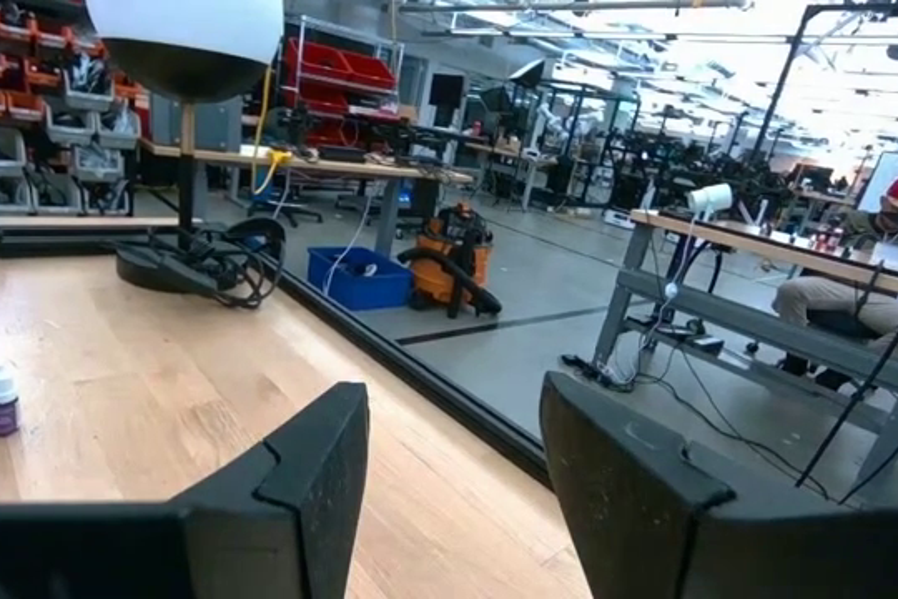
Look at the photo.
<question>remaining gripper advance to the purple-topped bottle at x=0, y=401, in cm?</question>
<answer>about 19.0 cm</answer>
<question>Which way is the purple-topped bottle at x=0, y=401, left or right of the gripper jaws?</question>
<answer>left</answer>
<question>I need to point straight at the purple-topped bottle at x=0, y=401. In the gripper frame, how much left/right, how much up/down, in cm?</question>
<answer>left: 25.9 cm, then down: 11.7 cm</answer>
